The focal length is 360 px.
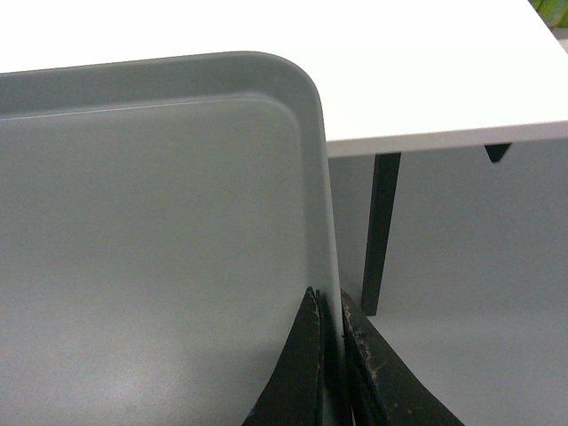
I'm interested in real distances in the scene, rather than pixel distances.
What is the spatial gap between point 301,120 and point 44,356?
11.8 centimetres

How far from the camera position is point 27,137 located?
0.152 meters

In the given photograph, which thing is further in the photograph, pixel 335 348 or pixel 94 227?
pixel 94 227

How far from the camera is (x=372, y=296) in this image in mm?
860

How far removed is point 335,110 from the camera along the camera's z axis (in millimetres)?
302

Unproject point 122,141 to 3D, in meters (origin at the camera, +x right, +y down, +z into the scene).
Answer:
(-0.070, -0.032, 0.146)

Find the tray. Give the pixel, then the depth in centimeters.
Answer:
[159, 248], 11.9 centimeters

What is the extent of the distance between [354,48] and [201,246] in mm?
304

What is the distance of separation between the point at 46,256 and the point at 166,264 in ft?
0.140

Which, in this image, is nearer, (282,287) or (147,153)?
(282,287)

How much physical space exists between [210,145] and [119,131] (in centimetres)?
4.3

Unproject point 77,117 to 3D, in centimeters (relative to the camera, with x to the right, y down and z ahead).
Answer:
(-9.4, -4.5, 15.7)

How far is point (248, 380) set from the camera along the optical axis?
98 millimetres

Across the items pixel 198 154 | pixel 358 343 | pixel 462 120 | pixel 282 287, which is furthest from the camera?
pixel 462 120

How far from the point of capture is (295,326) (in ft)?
0.270

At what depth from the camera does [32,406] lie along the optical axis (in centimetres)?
9.8

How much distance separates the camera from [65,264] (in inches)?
4.62

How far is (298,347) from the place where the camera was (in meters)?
0.075
